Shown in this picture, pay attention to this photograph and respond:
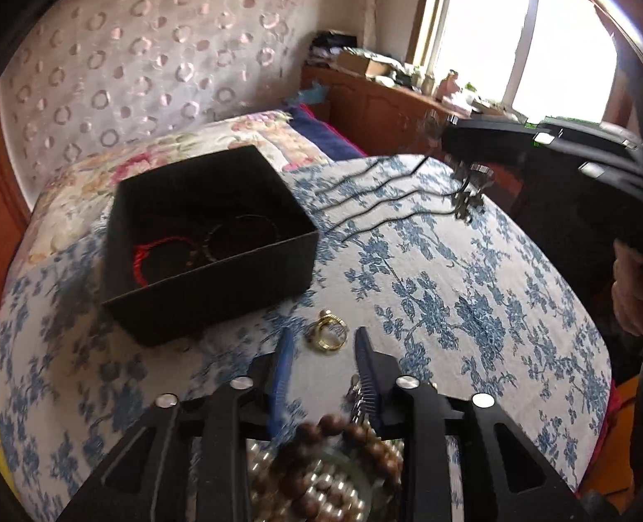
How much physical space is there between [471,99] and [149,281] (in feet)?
5.657

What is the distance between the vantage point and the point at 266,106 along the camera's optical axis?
1771 millimetres

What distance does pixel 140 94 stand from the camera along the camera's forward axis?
1.131 m

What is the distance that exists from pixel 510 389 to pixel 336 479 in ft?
0.488

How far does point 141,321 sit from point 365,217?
208 mm

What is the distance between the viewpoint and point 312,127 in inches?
43.74

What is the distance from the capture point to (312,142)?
3.329 feet

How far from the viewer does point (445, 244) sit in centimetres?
23.7

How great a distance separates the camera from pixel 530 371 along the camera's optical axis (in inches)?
5.89

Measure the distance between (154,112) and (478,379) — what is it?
6.912ft

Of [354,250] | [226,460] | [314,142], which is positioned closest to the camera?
[226,460]

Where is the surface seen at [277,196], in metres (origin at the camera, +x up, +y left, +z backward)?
(0.046, 0.031, -0.177)

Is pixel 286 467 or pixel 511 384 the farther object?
pixel 511 384

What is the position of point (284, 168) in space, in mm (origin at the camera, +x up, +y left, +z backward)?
(315, 128, -822)

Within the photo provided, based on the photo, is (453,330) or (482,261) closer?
(453,330)

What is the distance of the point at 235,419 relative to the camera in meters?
0.059

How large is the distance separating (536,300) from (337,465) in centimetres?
26.0

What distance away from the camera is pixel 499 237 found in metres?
0.266

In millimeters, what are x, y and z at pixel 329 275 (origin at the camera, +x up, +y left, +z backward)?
(-11, -6, -192)

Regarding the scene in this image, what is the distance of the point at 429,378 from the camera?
14.5 centimetres

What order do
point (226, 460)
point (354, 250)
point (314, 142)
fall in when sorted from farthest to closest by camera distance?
point (314, 142), point (354, 250), point (226, 460)

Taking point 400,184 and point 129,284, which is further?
point 400,184

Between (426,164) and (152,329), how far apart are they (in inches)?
15.92
